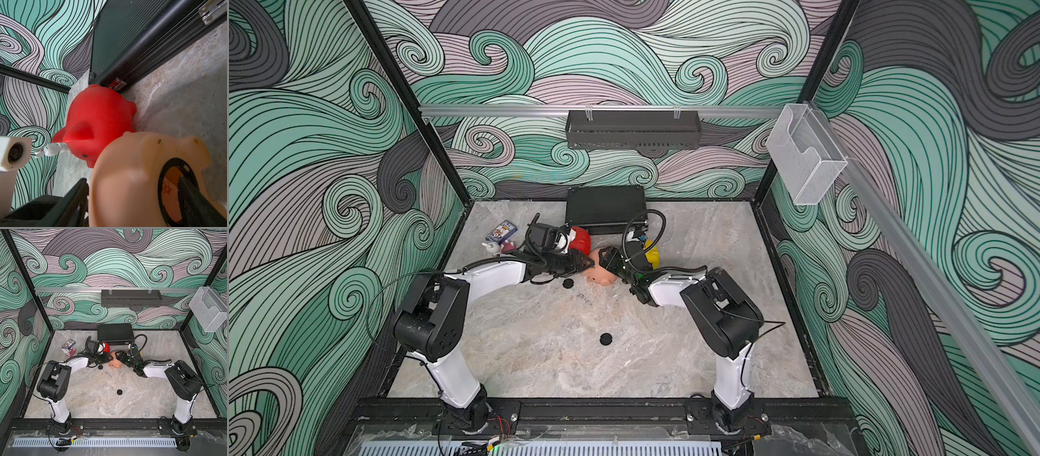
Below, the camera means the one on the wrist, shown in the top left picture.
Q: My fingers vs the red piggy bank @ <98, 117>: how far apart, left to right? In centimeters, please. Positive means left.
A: 4.3
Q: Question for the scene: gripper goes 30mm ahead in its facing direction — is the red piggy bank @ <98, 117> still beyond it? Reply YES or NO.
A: YES
